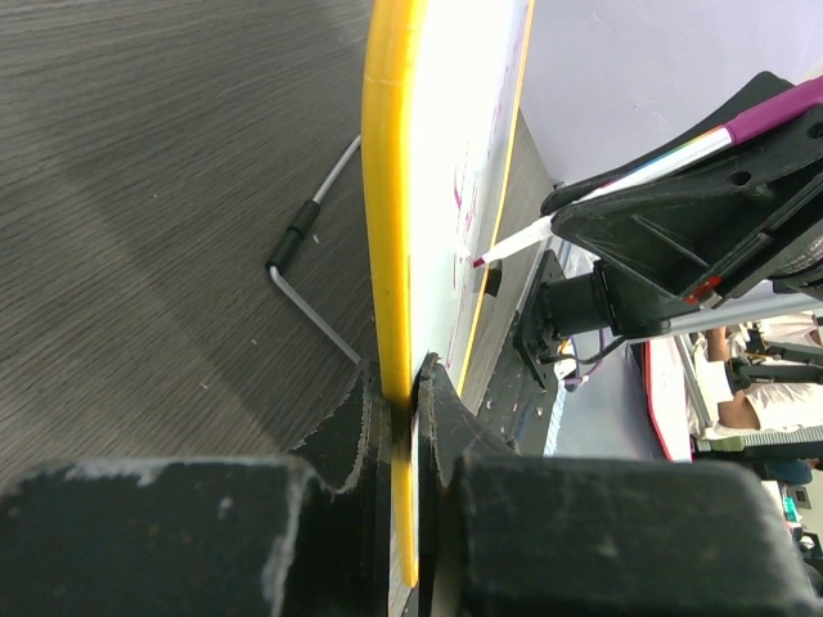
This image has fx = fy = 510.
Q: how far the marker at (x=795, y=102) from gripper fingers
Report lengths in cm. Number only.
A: 20.8
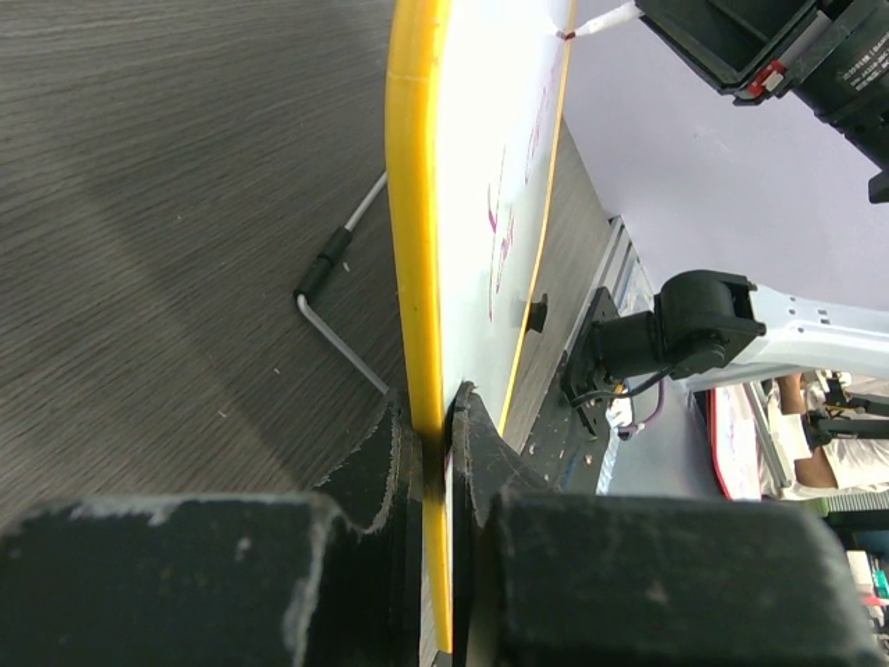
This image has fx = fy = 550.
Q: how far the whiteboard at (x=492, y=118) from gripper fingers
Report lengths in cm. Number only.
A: 7.4
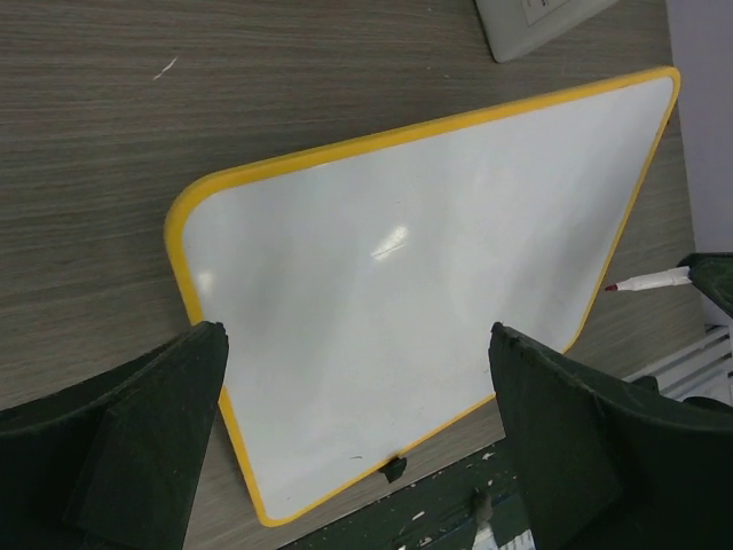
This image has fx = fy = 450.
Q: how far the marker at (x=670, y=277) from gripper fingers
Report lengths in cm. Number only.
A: 21.5
